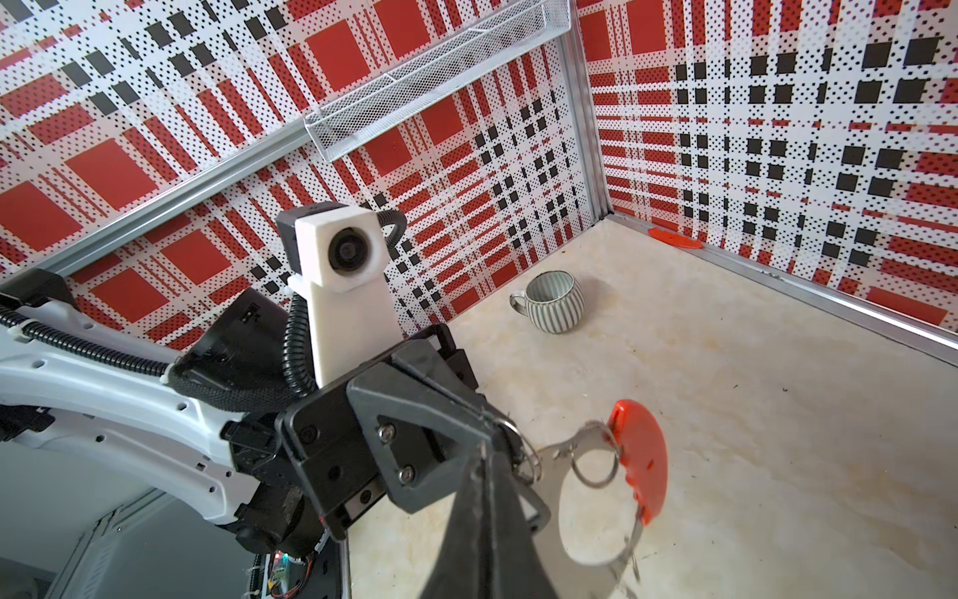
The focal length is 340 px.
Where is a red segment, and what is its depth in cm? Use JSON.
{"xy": [124, 292], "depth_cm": 54.2}
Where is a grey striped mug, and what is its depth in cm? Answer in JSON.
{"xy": [534, 304], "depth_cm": 56.4}
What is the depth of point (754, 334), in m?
0.461
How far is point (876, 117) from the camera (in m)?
0.359
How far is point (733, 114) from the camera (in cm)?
48.2
